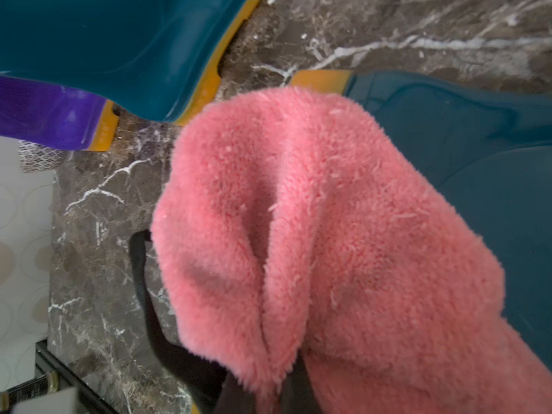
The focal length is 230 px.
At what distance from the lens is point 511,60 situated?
0.135 m

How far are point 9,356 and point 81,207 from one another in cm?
37.1

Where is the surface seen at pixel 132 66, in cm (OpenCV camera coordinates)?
(-12.2, -11.1, 19.2)

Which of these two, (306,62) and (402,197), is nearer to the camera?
(402,197)

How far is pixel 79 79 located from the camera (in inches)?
6.74

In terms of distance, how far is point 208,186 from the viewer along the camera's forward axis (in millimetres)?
76

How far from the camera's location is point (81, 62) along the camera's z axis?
0.540ft

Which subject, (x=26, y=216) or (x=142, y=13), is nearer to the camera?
(x=142, y=13)

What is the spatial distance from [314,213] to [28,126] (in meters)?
0.399

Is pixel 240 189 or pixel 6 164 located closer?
pixel 240 189

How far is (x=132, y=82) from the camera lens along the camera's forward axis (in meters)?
0.197

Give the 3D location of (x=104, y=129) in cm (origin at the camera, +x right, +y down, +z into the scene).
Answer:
(-26.4, -11.1, 34.7)

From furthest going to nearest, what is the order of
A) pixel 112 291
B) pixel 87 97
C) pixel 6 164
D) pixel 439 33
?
pixel 6 164
pixel 112 291
pixel 87 97
pixel 439 33

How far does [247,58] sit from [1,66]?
180 millimetres

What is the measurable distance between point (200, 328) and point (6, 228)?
27.01 inches

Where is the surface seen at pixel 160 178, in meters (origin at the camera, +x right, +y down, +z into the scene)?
(-0.151, -0.034, 0.298)

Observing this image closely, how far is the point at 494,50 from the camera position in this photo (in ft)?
0.457

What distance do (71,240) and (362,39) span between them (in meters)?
0.561

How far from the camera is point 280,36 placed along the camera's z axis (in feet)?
0.699

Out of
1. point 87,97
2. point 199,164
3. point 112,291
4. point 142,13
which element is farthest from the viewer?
point 112,291

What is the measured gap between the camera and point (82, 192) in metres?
0.417

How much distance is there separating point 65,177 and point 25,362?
40.4 cm

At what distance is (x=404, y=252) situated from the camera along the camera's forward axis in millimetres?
84
